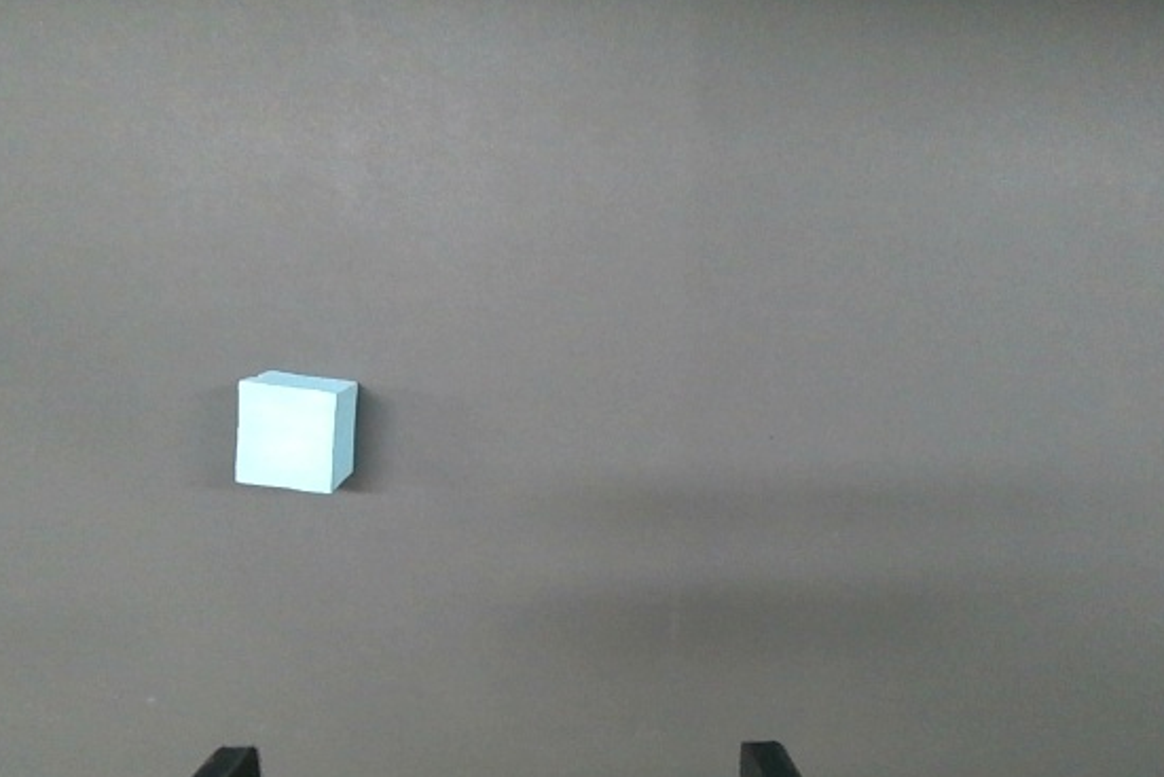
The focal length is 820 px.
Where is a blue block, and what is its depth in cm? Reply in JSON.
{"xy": [299, 420], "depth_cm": 48.7}
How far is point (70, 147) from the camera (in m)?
0.50
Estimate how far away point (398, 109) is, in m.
0.50
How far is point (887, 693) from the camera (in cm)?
59.3
